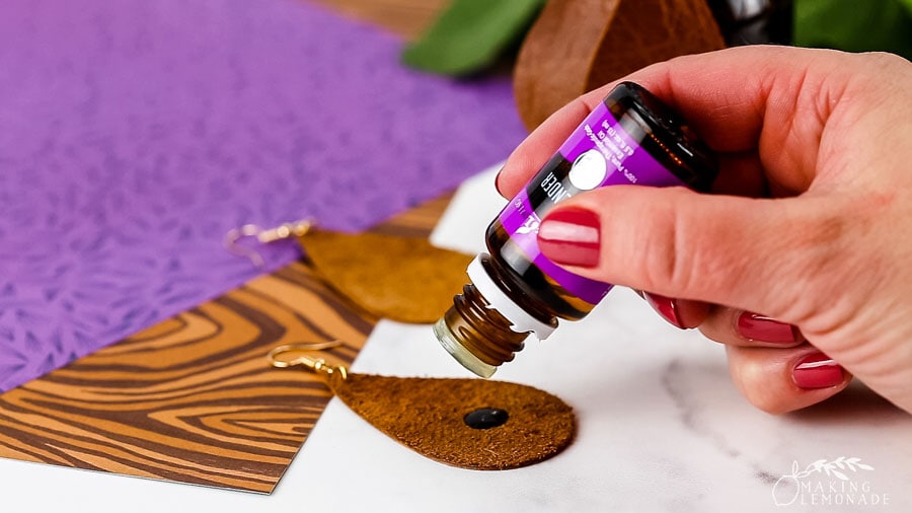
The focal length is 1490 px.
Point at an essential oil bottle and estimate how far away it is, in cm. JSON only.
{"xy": [513, 234], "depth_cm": 27.1}
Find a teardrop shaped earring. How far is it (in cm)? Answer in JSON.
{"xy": [447, 414], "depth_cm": 29.7}
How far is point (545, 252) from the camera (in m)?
0.26
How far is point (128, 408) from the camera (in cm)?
30.0
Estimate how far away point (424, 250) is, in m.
0.36
